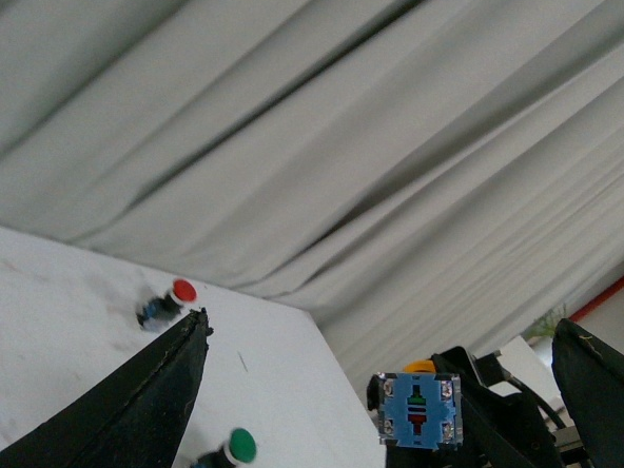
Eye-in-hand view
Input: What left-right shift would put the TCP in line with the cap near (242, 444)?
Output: Left by 10.9 centimetres
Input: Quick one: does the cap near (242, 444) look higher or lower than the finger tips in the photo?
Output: Lower
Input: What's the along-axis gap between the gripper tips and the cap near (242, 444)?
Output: 18.9 centimetres
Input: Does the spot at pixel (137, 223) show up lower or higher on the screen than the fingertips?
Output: Higher
